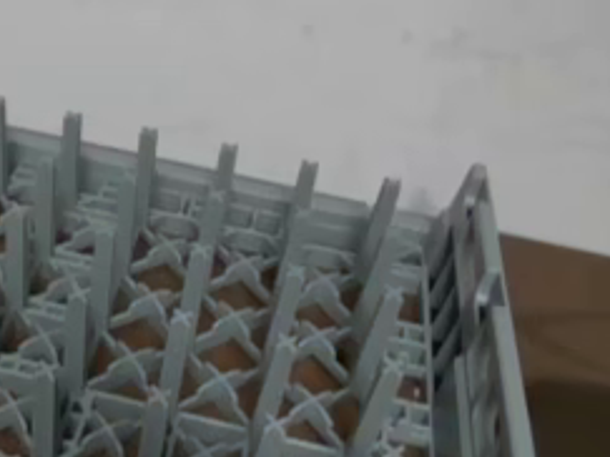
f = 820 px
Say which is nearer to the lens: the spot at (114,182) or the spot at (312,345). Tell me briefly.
Going with the spot at (312,345).
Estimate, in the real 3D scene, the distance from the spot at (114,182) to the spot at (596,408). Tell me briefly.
roughly 354 millimetres
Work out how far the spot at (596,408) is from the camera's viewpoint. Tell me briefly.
I'd estimate 542 millimetres.
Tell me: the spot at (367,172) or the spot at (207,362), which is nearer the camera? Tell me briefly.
The spot at (207,362) is nearer.
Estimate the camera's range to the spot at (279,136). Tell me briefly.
Maybe 643 millimetres.
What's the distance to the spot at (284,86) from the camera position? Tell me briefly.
About 619 millimetres from the camera.
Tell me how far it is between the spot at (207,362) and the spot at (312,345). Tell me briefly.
Estimated: 65 millimetres.
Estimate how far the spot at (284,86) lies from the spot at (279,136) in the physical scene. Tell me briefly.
I get 42 millimetres.
